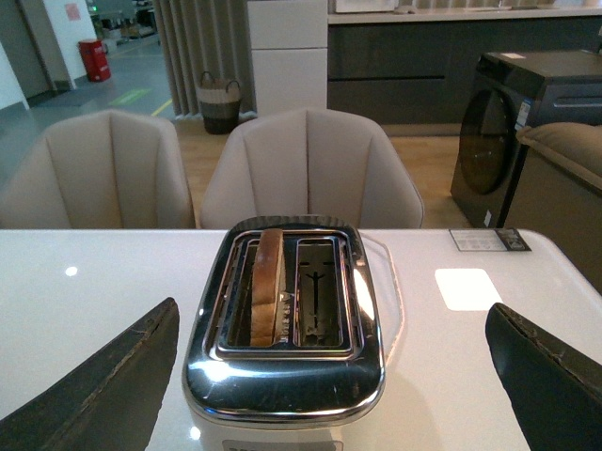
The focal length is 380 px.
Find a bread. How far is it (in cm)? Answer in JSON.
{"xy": [269, 281], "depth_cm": 30.2}
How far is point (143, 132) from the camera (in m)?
0.915
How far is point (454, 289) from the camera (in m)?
0.615
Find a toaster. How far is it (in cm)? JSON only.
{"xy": [282, 376], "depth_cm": 26.5}
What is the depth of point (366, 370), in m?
0.268
